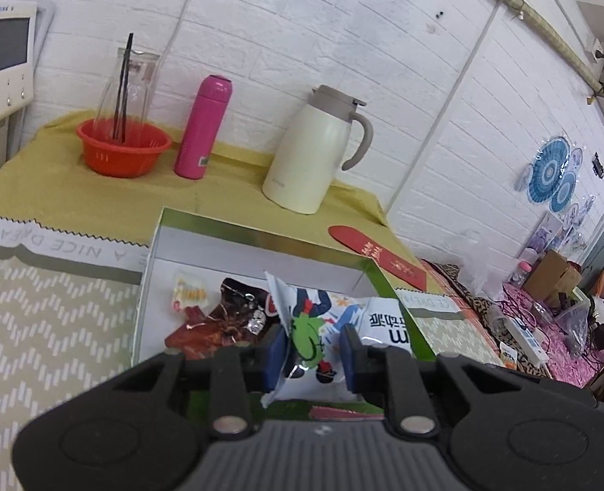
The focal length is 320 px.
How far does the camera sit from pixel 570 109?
84.7 centimetres

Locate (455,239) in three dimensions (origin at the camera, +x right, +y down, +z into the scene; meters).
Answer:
(0.540, -0.024, 1.042)

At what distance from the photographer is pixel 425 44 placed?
62.8 centimetres

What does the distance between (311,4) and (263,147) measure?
33.9cm

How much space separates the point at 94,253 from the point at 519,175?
1257mm

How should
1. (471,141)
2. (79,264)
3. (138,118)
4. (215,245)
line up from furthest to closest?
(471,141)
(138,118)
(215,245)
(79,264)

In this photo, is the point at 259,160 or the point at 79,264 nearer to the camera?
the point at 79,264

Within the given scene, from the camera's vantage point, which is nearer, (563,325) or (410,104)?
(410,104)

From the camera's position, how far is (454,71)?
68.7cm

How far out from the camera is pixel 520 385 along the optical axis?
64 millimetres

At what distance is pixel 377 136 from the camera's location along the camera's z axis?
0.750 meters

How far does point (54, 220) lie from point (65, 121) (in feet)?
1.104

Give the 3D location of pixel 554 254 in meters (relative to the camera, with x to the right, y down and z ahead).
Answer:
(1.238, 0.036, 1.214)

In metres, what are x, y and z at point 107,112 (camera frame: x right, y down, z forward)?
(-0.328, -0.221, 0.427)

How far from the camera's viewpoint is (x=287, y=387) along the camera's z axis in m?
0.136

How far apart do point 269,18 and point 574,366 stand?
147.0 cm

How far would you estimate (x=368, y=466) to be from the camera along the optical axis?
0.150 ft

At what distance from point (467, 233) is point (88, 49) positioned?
124.2cm

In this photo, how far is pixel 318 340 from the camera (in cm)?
14.8

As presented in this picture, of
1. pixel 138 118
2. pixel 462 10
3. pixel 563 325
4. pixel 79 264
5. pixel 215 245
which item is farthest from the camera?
pixel 563 325

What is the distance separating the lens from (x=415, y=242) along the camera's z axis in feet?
3.250

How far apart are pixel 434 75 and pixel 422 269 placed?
0.494 meters

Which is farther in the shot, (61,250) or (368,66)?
(368,66)
